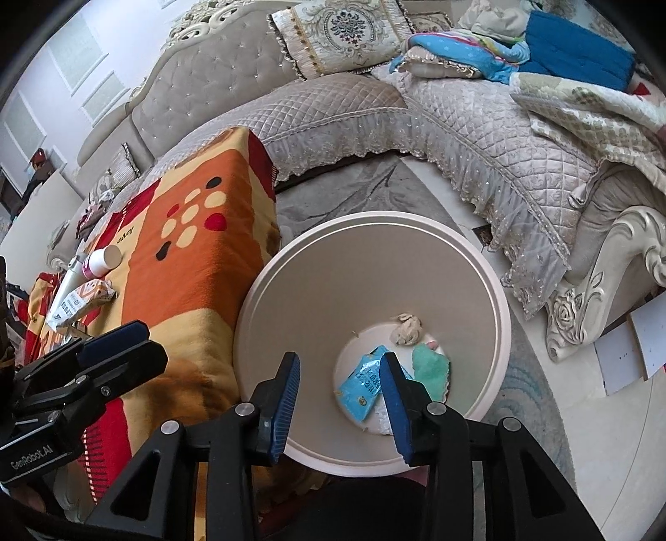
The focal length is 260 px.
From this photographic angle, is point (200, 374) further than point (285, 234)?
No

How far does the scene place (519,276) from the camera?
465 mm

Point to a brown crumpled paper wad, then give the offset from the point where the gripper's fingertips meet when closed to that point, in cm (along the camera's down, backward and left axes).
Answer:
[409,329], offset (2.0, -28.8, -12.3)

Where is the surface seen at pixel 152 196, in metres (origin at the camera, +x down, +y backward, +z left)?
(-0.209, -0.413, 0.385)

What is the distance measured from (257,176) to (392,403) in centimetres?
46.6

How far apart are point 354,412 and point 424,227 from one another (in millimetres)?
300

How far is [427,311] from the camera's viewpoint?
1.235 ft

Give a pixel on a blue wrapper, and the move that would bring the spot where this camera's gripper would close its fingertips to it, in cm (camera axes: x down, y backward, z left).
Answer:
(364,383), offset (10.5, -26.7, -4.7)

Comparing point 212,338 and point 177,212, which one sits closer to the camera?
point 212,338

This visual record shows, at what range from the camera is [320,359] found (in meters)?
0.412

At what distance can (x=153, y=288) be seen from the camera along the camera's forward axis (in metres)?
0.230

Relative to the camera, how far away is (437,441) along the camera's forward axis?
63 mm

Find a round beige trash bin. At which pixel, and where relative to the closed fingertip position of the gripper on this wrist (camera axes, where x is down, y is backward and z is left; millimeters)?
[495,291], offset (-40, -64, -139)

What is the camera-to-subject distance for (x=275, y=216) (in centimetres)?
47.8

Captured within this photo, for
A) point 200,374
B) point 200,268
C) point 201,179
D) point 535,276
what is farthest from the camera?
point 535,276

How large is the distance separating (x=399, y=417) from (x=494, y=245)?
2.119 ft

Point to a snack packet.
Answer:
(90, 294)

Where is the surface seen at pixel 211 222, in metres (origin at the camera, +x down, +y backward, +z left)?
(-0.082, -0.255, 0.138)

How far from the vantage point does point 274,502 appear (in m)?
0.171

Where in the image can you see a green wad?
[432,366]

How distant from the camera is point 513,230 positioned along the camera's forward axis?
466 mm

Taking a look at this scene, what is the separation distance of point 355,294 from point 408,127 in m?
0.886
